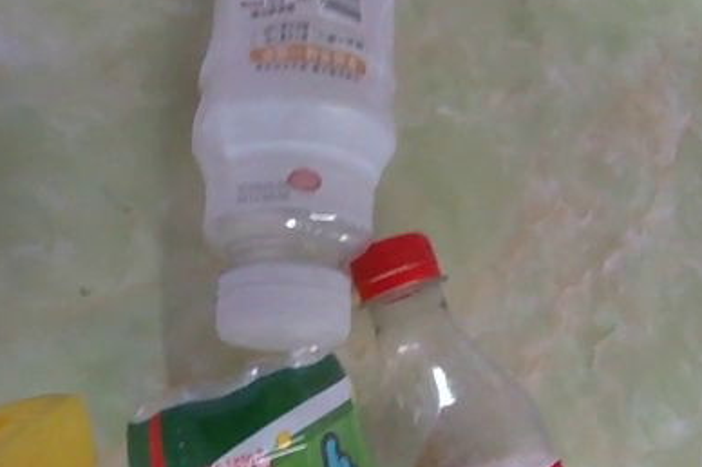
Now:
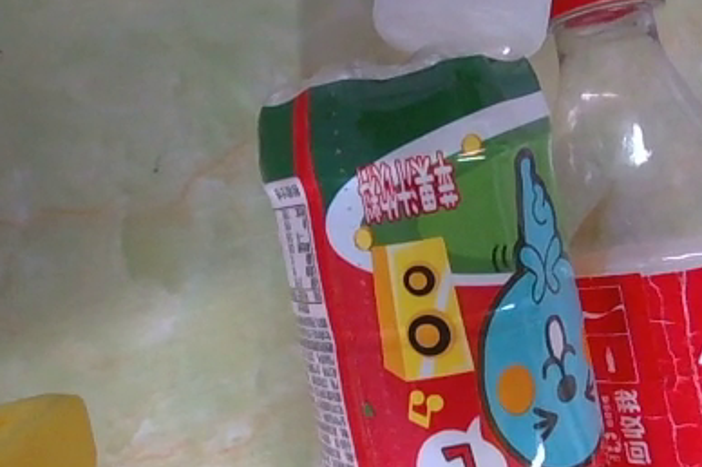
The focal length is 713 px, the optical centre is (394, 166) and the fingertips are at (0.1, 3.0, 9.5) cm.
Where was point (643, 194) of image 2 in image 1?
[443, 439]
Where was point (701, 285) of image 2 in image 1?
out of view
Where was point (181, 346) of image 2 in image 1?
out of view
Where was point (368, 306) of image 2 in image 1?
out of view
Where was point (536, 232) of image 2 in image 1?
out of view
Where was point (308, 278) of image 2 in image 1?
out of view
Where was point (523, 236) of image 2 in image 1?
out of view
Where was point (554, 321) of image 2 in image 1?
out of view
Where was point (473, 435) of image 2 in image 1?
out of view
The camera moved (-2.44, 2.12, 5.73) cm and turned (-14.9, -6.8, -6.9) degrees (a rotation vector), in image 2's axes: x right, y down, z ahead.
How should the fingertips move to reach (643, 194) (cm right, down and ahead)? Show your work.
In image 1: (443, 439)
Lens distortion: small
With the camera's turn undone = (443, 439) rotated by (14.9, 6.8, 6.9) degrees = (503, 252)
Shift in x = 503 - 643 = -140 px
Pixels from centre = 503 - 394 = 109 px
Depth = (focal length * move right - pixels from centre * move ahead) / shift = (713 * (-2.44) - 109 * 5.73) / (-140) = (-1739.72 - 624.57) / (-140) = -2364.29 / (-140) = 16.9 cm
Right of the camera = (x - centre x) * depth / focal length = (643 - 394) * 16.9 / 713 = 5.9 cm
Down from the camera = (y - centre y) * depth / focal length = (194 - 166) * 16.9 / 713 = 0.7 cm
Offset = (right, down, depth) - fingertips = (5.9, 0.7, 16.9) - (0.1, 3.0, 9.5) = (5.8, -2.3, 7.4) cm
Between the fingers? no
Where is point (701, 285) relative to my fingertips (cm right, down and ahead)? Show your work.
In image 1: out of view, so can't triangulate
Depth: about 15.4 cm
Right of the camera = (x - centre x) * depth / focal length = (701 - 394) * 15.4 / 713 = 6.6 cm
Down from the camera = (y - centre y) * depth / focal length = (285 - 166) * 15.4 / 713 = 2.6 cm
Offset = (right, down, depth) - fingertips = (6.6, 2.6, 15.4) - (0.1, 3.0, 9.5) = (6.5, -0.4, 5.9) cm
Between the fingers? no
